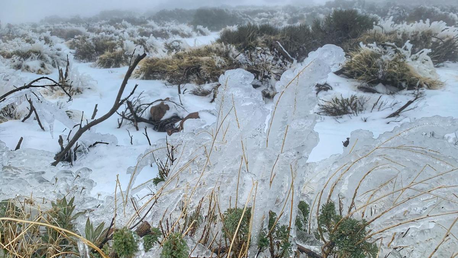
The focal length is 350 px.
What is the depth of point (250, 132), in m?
0.945
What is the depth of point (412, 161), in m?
0.884
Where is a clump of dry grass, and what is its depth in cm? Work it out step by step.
Position in the image: (190, 65)
Opposite edges: (136, 73), (234, 59)
Size in pixels = sqrt((234 - 136)**2 + (73 - 59)**2) = 99 px
Actual size ~ 113.1 cm
Distance from the camera = focal length * actual size / size in pixels = 350 * 113.1 / 99 = 399.8 cm
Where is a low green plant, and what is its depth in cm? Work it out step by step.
Position in the image: (343, 234)
Opposite edges: (318, 216), (374, 257)
Size in pixels = sqrt((374 - 318)**2 + (257 - 216)**2) = 69 px
Actual size ~ 15.1 cm
Distance from the camera = focal length * actual size / size in pixels = 350 * 15.1 / 69 = 76.6 cm
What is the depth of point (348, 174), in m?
0.907
